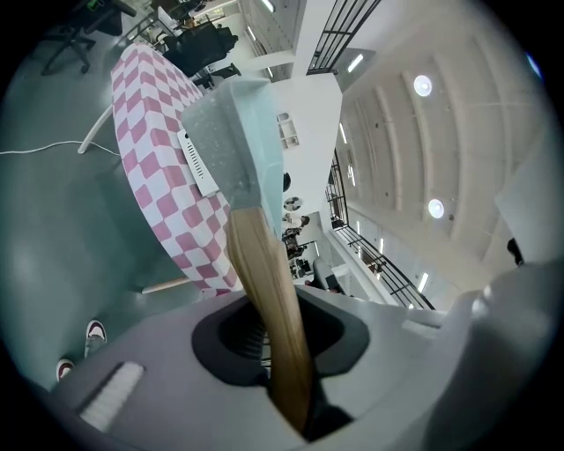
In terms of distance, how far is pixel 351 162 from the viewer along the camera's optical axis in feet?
24.465

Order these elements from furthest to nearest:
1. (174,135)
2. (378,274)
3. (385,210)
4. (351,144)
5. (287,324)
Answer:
(351,144) → (385,210) → (378,274) → (174,135) → (287,324)

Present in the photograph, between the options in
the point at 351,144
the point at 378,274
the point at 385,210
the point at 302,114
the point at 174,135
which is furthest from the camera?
the point at 351,144

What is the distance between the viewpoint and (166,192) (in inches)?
13.64

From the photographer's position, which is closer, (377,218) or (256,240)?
(256,240)

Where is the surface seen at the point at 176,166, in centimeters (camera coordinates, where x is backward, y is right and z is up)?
(-36.9, -34.7, 19.8)

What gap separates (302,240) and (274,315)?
265.74 inches

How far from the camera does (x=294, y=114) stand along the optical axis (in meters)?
2.985

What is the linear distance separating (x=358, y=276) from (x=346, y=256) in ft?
3.066

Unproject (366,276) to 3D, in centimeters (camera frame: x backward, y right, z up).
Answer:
(-342.2, 263.4, -157.2)

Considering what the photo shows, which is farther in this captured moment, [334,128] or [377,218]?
[377,218]

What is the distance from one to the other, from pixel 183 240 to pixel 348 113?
9.303m

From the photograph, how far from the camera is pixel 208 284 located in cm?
51.0

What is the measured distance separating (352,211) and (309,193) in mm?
5636

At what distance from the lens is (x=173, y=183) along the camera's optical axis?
0.345 meters

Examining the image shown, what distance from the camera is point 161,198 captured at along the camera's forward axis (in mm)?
353

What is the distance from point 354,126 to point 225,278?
903.9 cm

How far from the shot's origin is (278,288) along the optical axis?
0.072 meters

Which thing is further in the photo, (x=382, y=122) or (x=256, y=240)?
(x=382, y=122)

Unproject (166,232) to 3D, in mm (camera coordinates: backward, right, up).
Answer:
(-402, -409, -30)

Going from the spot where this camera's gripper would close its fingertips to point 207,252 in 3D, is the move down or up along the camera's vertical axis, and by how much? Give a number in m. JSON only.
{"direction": "down", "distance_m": 0.048}

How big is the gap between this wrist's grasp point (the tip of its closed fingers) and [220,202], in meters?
0.621

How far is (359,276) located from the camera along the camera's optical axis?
3.557m

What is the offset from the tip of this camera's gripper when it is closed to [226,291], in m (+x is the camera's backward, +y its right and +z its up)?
(-0.406, -0.232, -0.236)

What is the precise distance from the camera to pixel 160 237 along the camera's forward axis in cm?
41.2

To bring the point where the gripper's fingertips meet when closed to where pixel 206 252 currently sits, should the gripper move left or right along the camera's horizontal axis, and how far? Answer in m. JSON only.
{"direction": "left", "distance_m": 0.263}

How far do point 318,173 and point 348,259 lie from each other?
307.1cm
